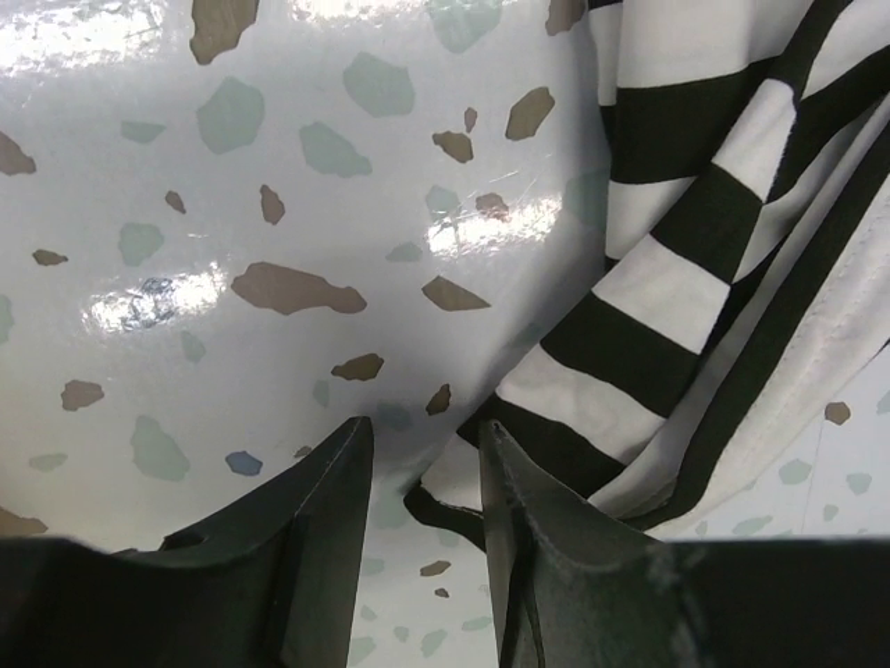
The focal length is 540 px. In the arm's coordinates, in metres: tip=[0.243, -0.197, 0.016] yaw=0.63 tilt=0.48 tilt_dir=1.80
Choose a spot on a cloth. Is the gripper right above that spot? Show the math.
Cloth: pixel (740, 305)
Spot straight below the gripper: (420, 415)
Error right in the image ≈ 0.085 m
Error up in the image ≈ 0.033 m
Image right, in the arm's axes = (cos(yaw), sin(yaw)) = (cos(0.63), sin(0.63)) = (0.808, 0.589)
Image up, in the arm's axes = (-sin(yaw), cos(yaw)) = (-0.589, 0.808)
Move = error right * image right + error up * image up = 0.085 * (0.808, 0.589) + 0.033 * (-0.589, 0.808) = (0.049, 0.077) m
Target = tip + move = (0.243, -0.197) + (0.049, 0.077) = (0.292, -0.120) m
Distance to move = sqrt(0.049^2 + 0.077^2) = 0.091 m
Lined up (within 0.02 m)? 0.091 >= 0.02, so no
